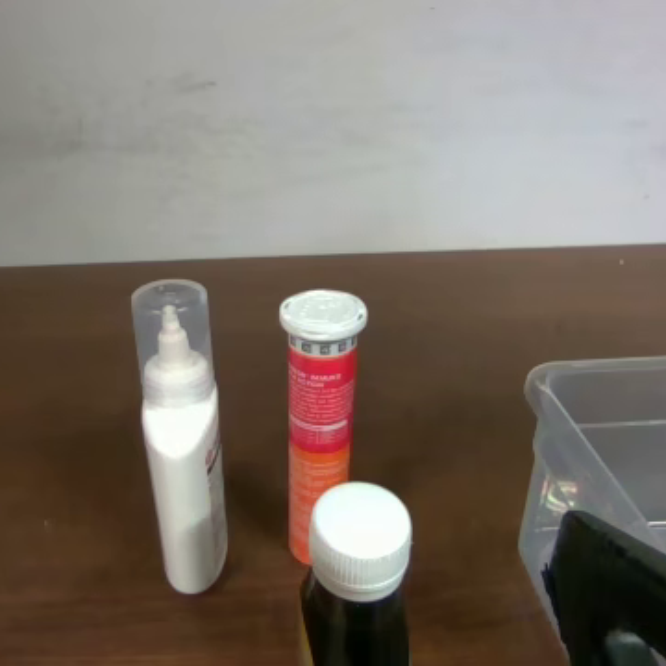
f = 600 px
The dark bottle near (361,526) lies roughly 8.8 centimetres from the fingertips.
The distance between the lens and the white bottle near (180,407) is 24.4 centimetres.
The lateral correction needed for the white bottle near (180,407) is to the left.
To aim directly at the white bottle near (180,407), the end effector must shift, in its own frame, down.
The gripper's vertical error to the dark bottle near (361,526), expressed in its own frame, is 5.5 centimetres down.
